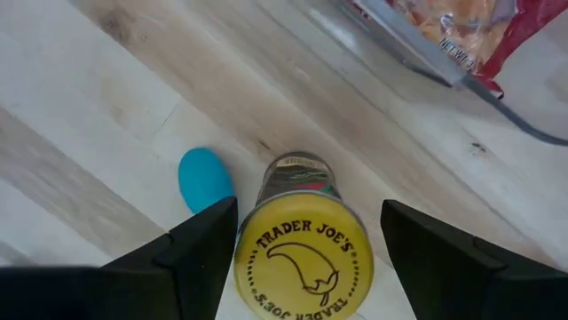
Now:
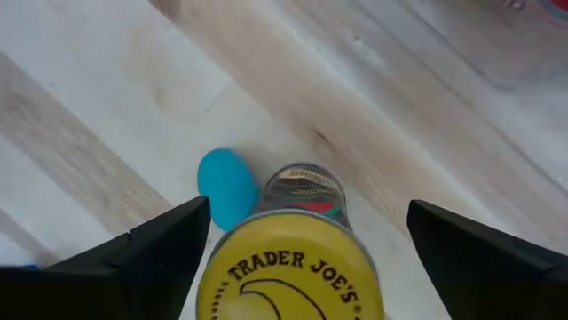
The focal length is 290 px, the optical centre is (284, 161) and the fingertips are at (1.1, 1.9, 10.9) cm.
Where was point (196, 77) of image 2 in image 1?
[149, 96]
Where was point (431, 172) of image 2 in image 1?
[359, 173]
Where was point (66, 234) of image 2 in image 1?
[39, 240]
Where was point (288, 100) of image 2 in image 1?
[235, 115]
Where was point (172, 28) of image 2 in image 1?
[124, 51]
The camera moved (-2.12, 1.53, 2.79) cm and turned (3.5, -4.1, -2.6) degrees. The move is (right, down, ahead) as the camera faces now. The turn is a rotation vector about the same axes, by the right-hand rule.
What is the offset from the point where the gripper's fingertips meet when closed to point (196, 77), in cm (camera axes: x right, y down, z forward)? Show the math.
In image 1: (149, 96)
Lens distortion: small
Without the rotation = (149, 96) rotated by (-3.5, 4.1, 2.6) degrees = (177, 111)
Shift in y = 111 - 77 = 34 px
Pixels from centre = 111 - 161 = -50 px
Depth = (focal length * move down - pixels from centre * move ahead) / shift = (290 * 1.53 - (-50) * 2.79) / 34 = (443.7 - (-139.5)) / 34 = 583.2 / 34 = 17.2 cm
Right of the camera = (x - centre x) * depth / focal length = (196 - 284) * 17.2 / 290 = -5.2 cm
Down from the camera = (y - centre y) * depth / focal length = (77 - 161) * 17.2 / 290 = -5.0 cm
From the fingertips = (right, down, depth) - fingertips = (-5.2, -5.0, 17.2) - (1.1, 1.9, 10.9) = (-6.3, -6.9, 6.3) cm
Between the fingers? no
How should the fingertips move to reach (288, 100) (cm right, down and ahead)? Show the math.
In image 1: (235, 115)
Lens distortion: small
Without the rotation = (235, 115) rotated by (-3.5, 4.1, 2.6) degrees = (258, 132)
Shift in y = 132 - 100 = 32 px
Pixels from centre = 132 - 161 = -29 px
Depth = (focal length * move down - pixels from centre * move ahead) / shift = (290 * 1.53 - (-29) * 2.79) / 32 = (443.7 - (-80.91)) / 32 = 524.61 / 32 = 16.4 cm
Right of the camera = (x - centre x) * depth / focal length = (288 - 284) * 16.4 / 290 = 0.2 cm
Down from the camera = (y - centre y) * depth / focal length = (100 - 161) * 16.4 / 290 = -3.4 cm
From the fingertips = (right, down, depth) - fingertips = (0.2, -3.4, 16.4) - (1.1, 1.9, 10.9) = (-0.9, -5.3, 5.5) cm
Between the fingers? no
